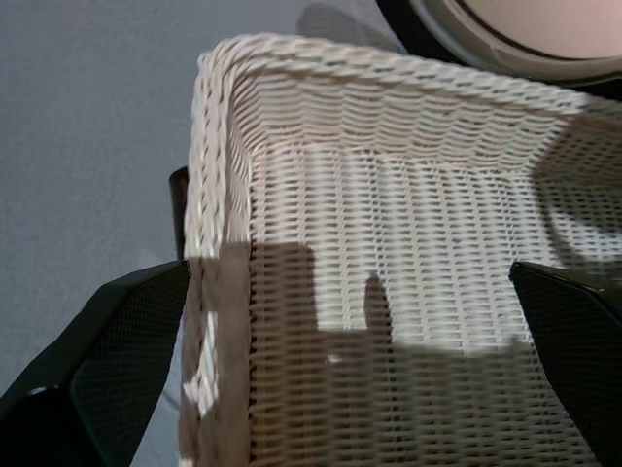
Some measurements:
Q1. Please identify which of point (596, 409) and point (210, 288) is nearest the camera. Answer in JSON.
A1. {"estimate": "point (596, 409)"}

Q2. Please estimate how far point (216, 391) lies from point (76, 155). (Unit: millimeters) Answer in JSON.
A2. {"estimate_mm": 552}

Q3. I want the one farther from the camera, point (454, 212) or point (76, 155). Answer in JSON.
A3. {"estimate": "point (76, 155)"}

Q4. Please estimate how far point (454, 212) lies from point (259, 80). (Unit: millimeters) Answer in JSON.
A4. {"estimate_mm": 148}

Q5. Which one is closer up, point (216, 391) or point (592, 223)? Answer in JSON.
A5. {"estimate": "point (216, 391)"}

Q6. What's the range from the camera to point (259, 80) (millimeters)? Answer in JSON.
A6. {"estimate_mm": 200}

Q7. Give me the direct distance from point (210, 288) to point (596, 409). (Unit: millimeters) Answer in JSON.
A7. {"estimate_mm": 126}

